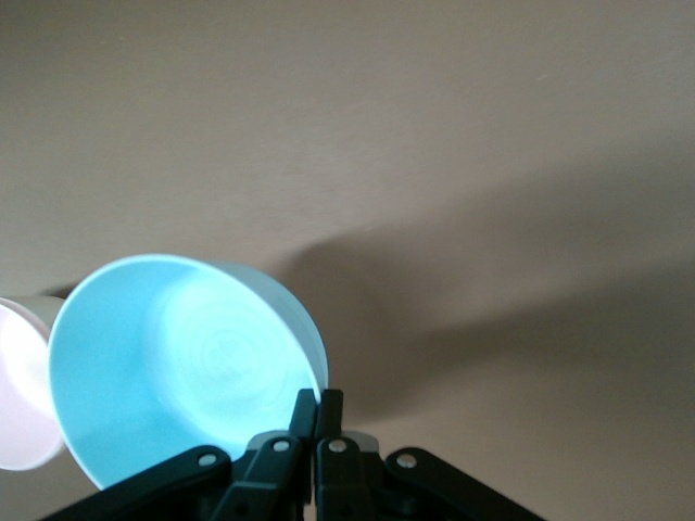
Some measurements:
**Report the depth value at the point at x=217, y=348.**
Its depth is about 200 millimeters.

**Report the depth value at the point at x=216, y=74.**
Its depth is about 258 millimeters.

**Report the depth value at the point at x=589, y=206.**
Its depth is about 220 millimeters.

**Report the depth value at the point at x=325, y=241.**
Its depth is about 258 millimeters.

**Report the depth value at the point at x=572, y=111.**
Its depth is about 215 millimeters.

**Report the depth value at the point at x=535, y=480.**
Its depth is about 249 millimeters.

